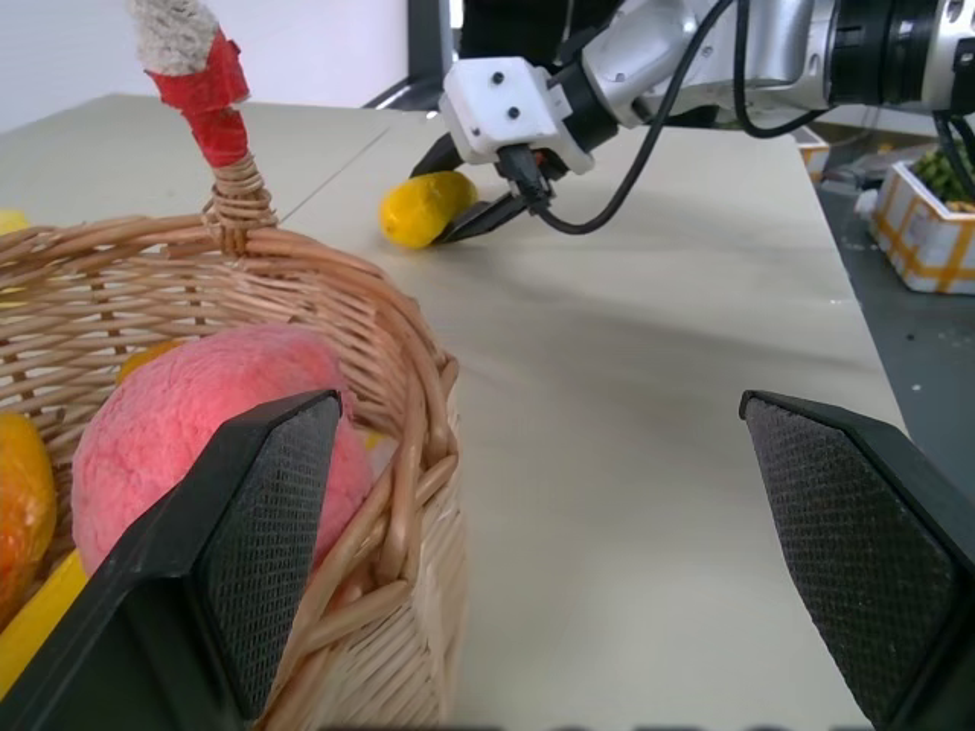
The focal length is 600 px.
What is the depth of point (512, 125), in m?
0.33
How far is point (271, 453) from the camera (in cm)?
7.6
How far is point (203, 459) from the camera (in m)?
0.07
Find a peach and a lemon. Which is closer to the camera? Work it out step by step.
Peach: pixel (189, 436), depth ≈ 12.8 cm
Lemon: pixel (418, 210), depth ≈ 39.3 cm
Depths: 12.8 < 39.3
Closer: peach
